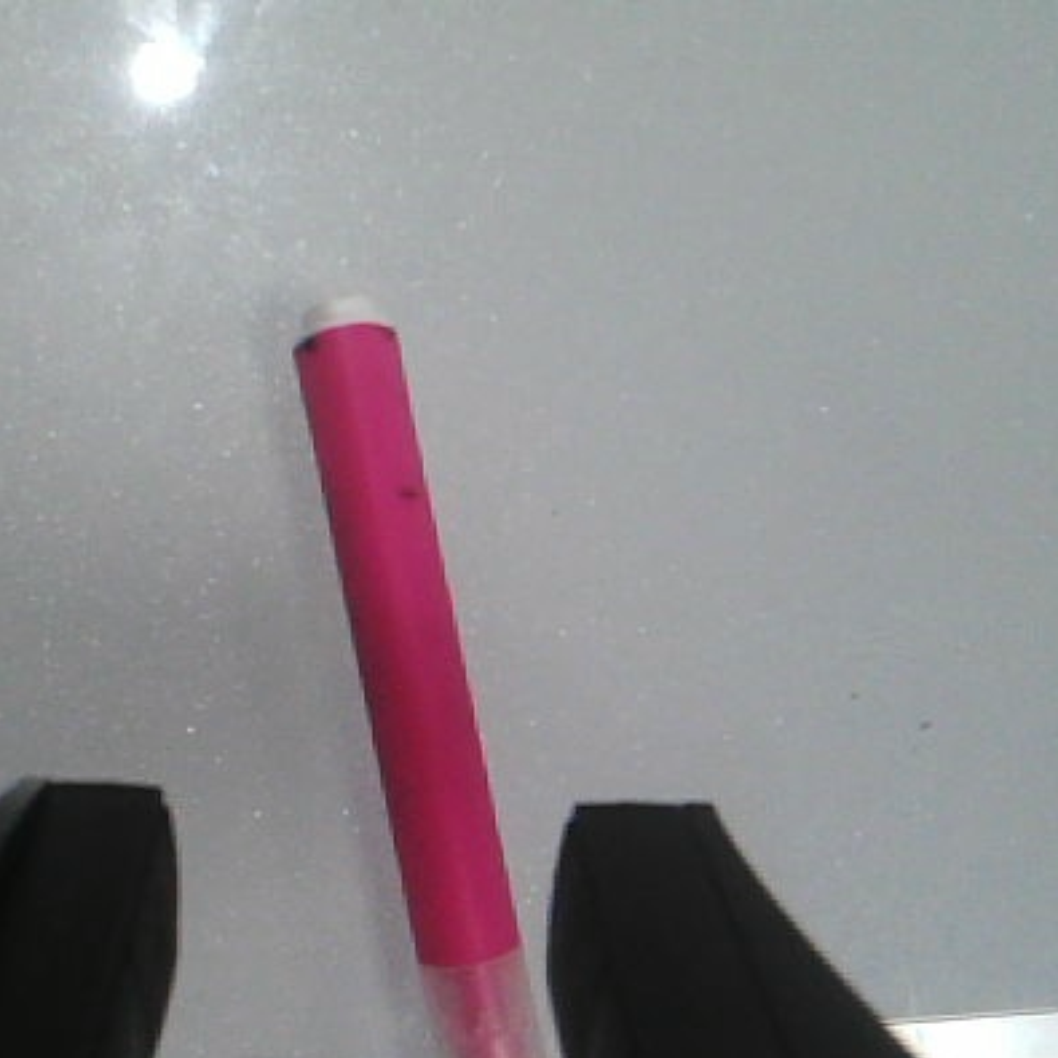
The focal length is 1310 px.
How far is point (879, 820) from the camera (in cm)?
19.9
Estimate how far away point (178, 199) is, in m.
0.206
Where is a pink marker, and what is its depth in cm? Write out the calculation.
Position in the image: (346, 360)
Edge pixels: (384, 782), (484, 762)
Size in pixels = √((484 − 384)² + (782 − 762)²) = 102 px
Actual size ≈ 1.4 cm
Distance from the camera = focal length × actual size ÷ size in pixels = 1310 × 1.4 ÷ 102 = 18.0 cm
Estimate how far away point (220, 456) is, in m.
0.202
